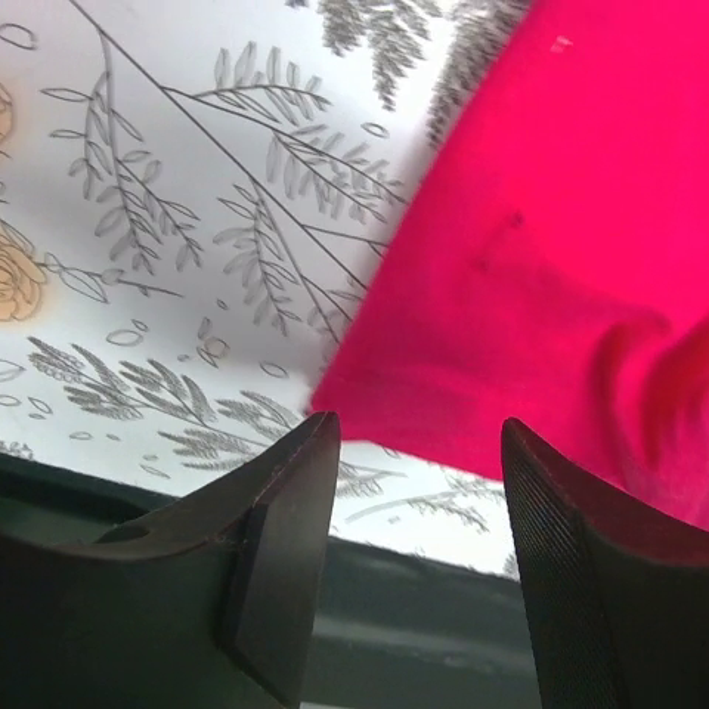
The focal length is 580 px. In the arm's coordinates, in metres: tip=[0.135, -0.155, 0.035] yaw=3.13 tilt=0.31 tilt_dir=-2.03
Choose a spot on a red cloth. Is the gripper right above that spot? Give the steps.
Red cloth: at (646, 259)
Spot straight below the gripper: (405, 383)
Gap right in the picture: about 0.062 m
Gap up in the picture: about 0.037 m
Picture right, in the arm's axes = (cos(yaw), sin(yaw)) = (cos(3.13), sin(3.13)) = (-1.000, 0.012)
Picture up, in the arm's axes = (-sin(yaw), cos(yaw)) = (-0.012, -1.000)
Move = gap right * picture right + gap up * picture up = 0.062 * (-1.000, 0.012) + 0.037 * (-0.012, -1.000) = (-0.062, -0.036) m
Target = tip + move = (0.135, -0.155) + (-0.062, -0.036) = (0.073, -0.191) m
Distance to move = sqrt((-0.062)^2 + (-0.036)^2) = 0.072 m
Lined up (within 0.02 m)? 0.072 >= 0.02, so no
